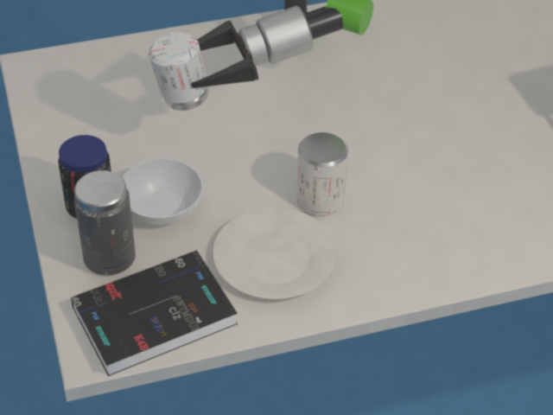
The point at (15, 185) is how far from the camera? Round it. Say it as you would aloud.
two hundred ninety-four centimetres
Does the book at (153, 312) sit beyond the 70 centimetres mark from the camera? Yes or no?
yes
Give me the range from the camera to the point at (40, 206). Round it. Say it as you would aloud.
one hundred seventy-four centimetres
How much distance separates the camera from the jar at (104, 222)? Round it. Say it as you would aloud.
one hundred fifty-six centimetres
